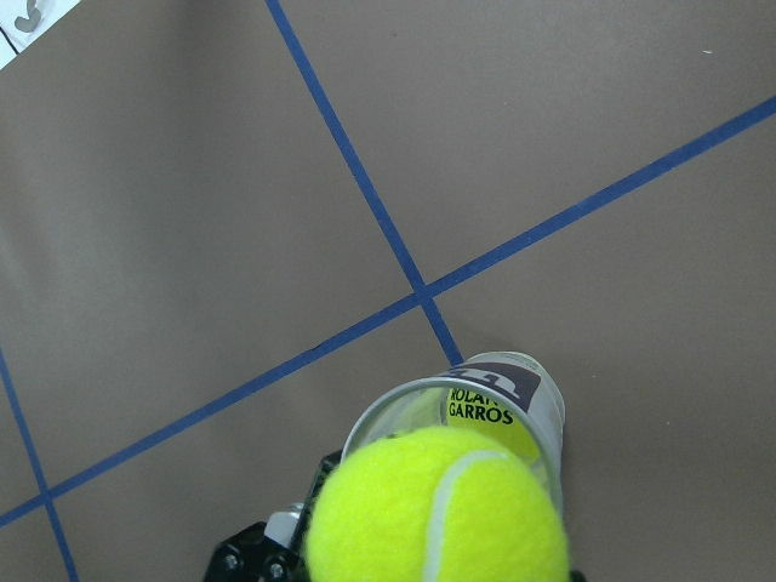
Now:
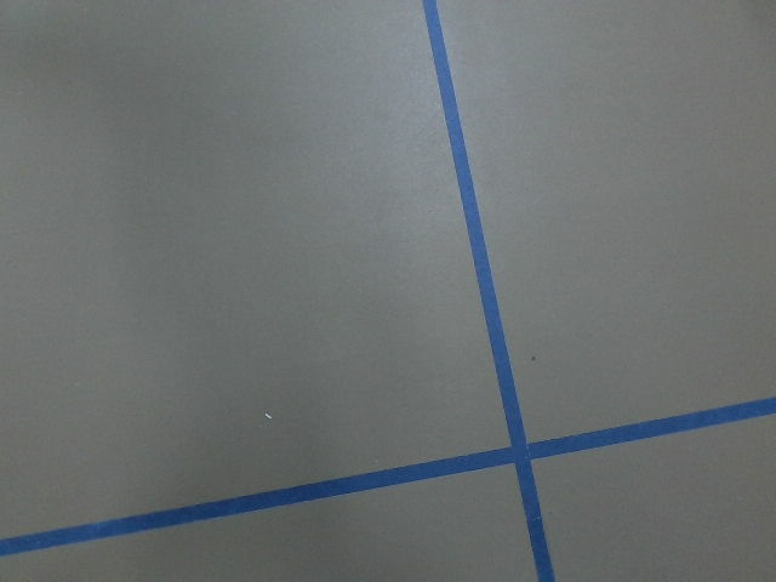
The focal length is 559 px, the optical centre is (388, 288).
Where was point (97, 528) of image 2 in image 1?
[578, 208]
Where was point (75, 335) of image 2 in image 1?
[484, 64]
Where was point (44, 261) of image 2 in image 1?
[427, 19]
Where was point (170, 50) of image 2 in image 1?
out of view
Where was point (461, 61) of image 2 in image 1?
out of view
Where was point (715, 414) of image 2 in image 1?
out of view
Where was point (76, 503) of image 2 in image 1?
[550, 196]
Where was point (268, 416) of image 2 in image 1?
[706, 52]
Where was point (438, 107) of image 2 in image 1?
out of view
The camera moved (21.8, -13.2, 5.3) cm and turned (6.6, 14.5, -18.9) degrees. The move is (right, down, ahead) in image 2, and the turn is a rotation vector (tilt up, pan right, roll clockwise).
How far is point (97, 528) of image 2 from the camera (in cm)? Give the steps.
In image 1: (578, 208)
Lens distortion: small
Without the rotation = (578, 208) rotated by (-6.6, -14.5, 18.9) degrees = (436, 314)
Disparity in x = 436 − 97 = 339 px
Pixels from centre = 436 − 388 = 48 px
Depth = (focal length × move right − pixels from centre × move ahead) ÷ disparity = (559 × 21.8 − 48 × 5.3) ÷ 339 = (12186.2 − 254.4) ÷ 339 = 11931.8 ÷ 339 = 35.2 cm
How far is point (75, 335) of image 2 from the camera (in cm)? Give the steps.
In image 1: (484, 64)
Lens distortion: small
Without the rotation = (484, 64) rotated by (-6.6, -14.5, 18.9) degrees = (396, 157)
Disparity in x = 396 − 75 = 321 px
Pixels from centre = 396 − 388 = 8 px
Depth = (focal length × move right − pixels from centre × move ahead) ÷ disparity = (559 × 21.8 − 8 × 5.3) ÷ 321 = (12186.2 − 42.4) ÷ 321 = 12143.8 ÷ 321 = 37.8 cm
